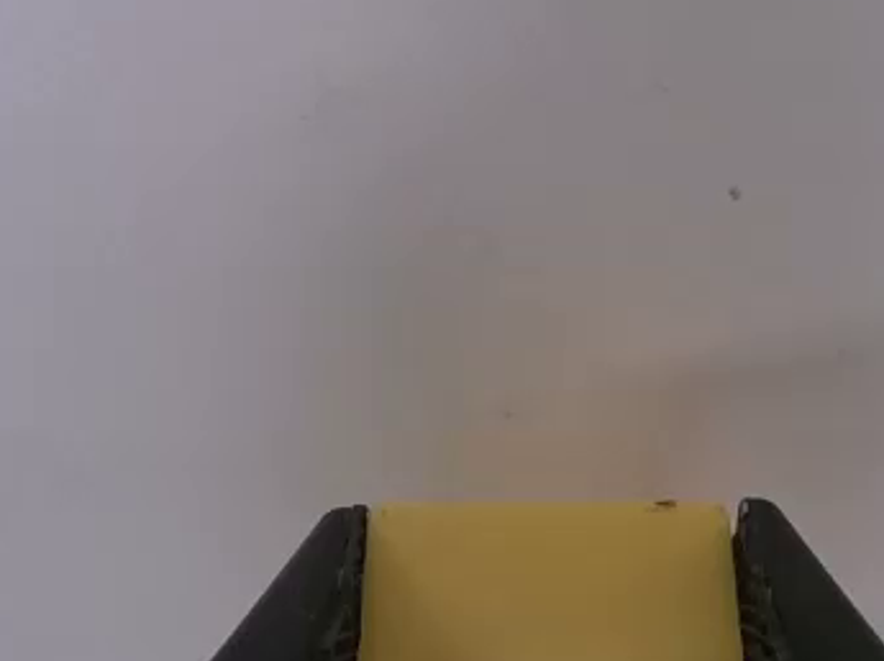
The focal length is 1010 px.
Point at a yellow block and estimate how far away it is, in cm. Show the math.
Pixel: (549, 652)
Endpoints: (360, 650), (739, 650)
Apparent size = 739 - 360 = 379 px
True size ≈ 3.1 cm
Distance from the camera = focal length · true size / apparent size = 1010 · 3.1 / 379 = 8.3 cm
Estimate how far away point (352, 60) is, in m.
0.107
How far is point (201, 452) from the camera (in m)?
0.121
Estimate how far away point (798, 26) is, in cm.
10.4
